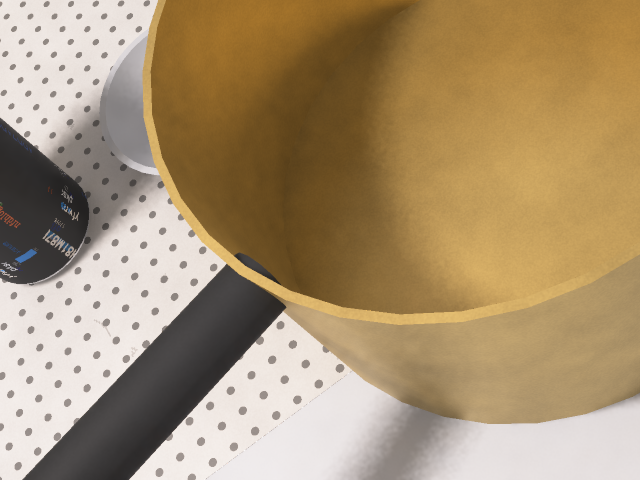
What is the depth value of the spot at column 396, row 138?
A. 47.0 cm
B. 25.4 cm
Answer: A. 47.0 cm
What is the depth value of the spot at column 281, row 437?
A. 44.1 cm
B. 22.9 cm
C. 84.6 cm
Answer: A. 44.1 cm
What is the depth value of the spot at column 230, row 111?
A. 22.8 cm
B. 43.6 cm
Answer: B. 43.6 cm
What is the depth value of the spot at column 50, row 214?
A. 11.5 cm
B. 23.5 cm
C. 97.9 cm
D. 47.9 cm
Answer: D. 47.9 cm
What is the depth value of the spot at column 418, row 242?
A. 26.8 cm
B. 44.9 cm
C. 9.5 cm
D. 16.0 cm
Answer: B. 44.9 cm
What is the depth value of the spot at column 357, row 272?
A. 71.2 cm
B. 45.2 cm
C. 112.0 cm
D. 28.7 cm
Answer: B. 45.2 cm
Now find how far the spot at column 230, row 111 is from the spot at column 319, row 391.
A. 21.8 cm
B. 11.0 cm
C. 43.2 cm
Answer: B. 11.0 cm
